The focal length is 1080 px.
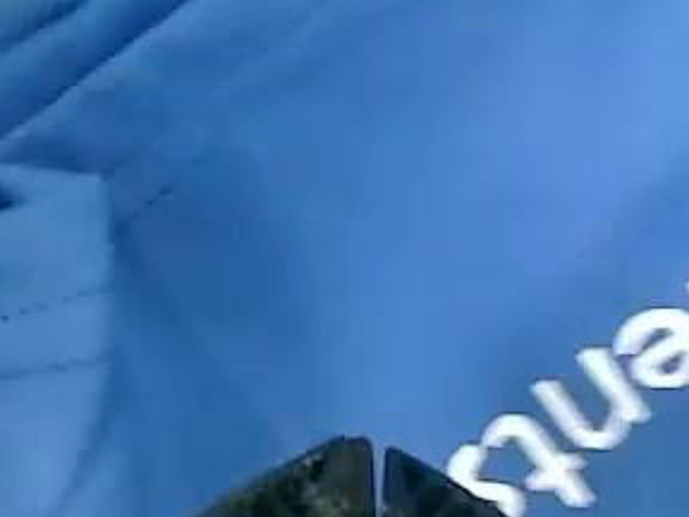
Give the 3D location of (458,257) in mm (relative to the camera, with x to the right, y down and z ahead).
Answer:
(17, 0, 163)

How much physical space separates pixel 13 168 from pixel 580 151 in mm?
83

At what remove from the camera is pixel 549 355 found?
17.0 cm

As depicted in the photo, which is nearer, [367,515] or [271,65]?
[367,515]

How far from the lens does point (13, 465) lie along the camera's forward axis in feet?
0.55

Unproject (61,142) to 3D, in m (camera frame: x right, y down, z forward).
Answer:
(-0.039, -0.016, 0.155)

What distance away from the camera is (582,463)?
176 mm

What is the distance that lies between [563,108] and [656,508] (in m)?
0.07

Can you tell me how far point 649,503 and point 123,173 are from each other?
0.10 meters

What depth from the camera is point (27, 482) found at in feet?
0.55

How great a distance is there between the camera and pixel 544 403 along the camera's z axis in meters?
0.17

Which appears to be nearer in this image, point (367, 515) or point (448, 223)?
point (367, 515)

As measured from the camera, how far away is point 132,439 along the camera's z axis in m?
0.17

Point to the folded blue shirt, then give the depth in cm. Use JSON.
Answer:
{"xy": [446, 154], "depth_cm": 16.2}

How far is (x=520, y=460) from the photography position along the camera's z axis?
0.17 meters

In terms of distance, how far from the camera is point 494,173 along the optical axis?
0.16 m
